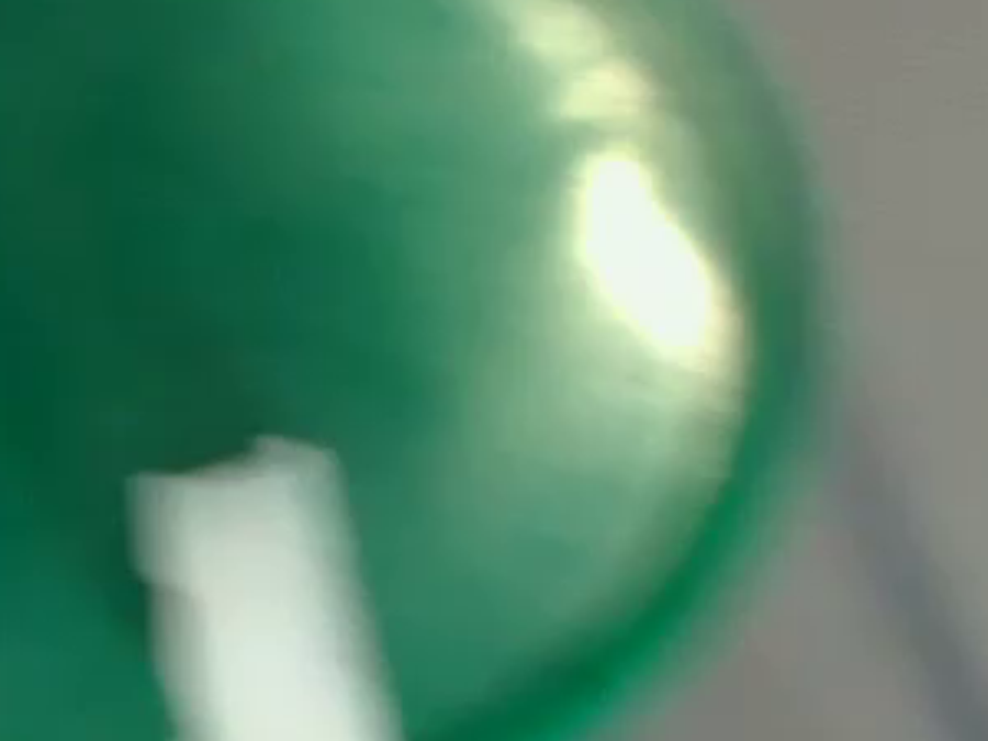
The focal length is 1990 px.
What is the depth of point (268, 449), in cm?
15.5
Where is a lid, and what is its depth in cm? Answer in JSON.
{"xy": [179, 169], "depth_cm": 14.7}
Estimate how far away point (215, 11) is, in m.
0.14
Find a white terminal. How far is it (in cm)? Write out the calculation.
Pixel: (271, 666)
Opposite edges: (169, 709), (380, 657)
Span in the image = sqrt((380 - 169)^2 + (709 - 657)^2) = 217 px
Actual span ≈ 1.8 cm
Distance = focal length * actual span / span in the image = 1990 * 1.8 / 217 = 16.5 cm
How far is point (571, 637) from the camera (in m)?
0.16
